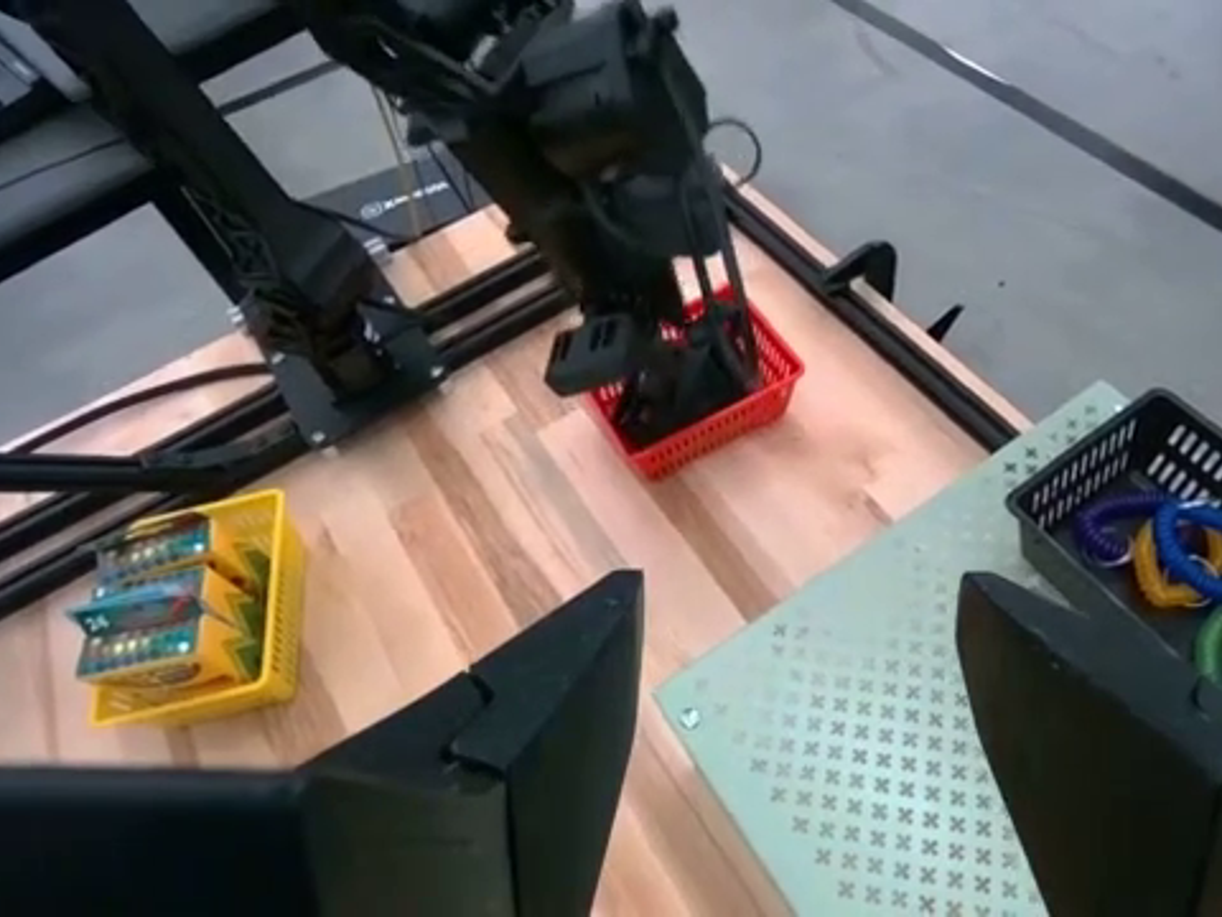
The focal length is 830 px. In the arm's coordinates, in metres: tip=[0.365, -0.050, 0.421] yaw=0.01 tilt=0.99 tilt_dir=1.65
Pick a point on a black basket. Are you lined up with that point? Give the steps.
Black basket: at (1220, 548)
Going straight down, the gripper lands: below the picture
Error right in the picture ≈ 0.209 m
Error up in the picture ≈ 0.156 m
Picture right, in the arm's axes = (cos(yaw), sin(yaw)) = (cos(0.01), sin(0.01)) = (1.000, 0.010)
Picture up, in the arm's axes = (-sin(yaw), cos(yaw)) = (-0.010, 1.000)
Move = error right * picture right + error up * picture up = 0.209 * (1.000, 0.010) + 0.156 * (-0.010, 1.000) = (0.207, 0.158) m
New position = tip + move = (0.365, -0.050) + (0.207, 0.158) = (0.572, 0.108) m
Length of the move = sqrt(0.207^2 + 0.158^2) = 0.260 m
Lined up (within 0.02 m)? 0.260 >= 0.02, so no
